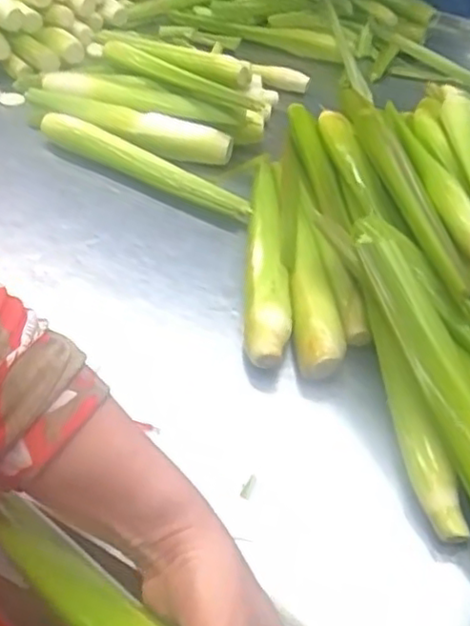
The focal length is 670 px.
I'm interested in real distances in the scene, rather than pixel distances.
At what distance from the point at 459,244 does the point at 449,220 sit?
0.029m

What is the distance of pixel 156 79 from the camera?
85.1 centimetres

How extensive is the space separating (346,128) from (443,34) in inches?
20.18

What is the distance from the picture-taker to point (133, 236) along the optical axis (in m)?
0.718

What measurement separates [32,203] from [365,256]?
40.3 cm

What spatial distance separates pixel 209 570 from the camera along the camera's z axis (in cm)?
34.1

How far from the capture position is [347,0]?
107.2 centimetres

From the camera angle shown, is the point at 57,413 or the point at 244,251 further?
the point at 244,251

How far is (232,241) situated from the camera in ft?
2.371

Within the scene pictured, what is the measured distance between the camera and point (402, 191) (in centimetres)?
65.5

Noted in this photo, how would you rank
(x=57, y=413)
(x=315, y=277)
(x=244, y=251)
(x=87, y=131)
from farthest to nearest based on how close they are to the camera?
1. (x=87, y=131)
2. (x=244, y=251)
3. (x=315, y=277)
4. (x=57, y=413)

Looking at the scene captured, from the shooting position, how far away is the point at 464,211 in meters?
0.613

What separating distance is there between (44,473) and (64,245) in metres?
0.400

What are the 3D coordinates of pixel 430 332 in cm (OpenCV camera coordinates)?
(15.7, 1.5, 53.3)

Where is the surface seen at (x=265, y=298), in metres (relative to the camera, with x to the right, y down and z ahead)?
(0.028, -0.013, 0.610)

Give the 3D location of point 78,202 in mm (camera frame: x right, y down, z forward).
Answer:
(-175, -124, 754)

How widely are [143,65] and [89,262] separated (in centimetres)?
33.1

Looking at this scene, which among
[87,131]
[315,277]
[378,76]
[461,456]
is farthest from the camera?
[378,76]

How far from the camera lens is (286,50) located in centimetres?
108.6

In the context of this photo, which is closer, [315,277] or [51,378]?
[51,378]

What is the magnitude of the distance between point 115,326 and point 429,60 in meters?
0.688

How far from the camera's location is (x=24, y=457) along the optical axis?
35.2 cm
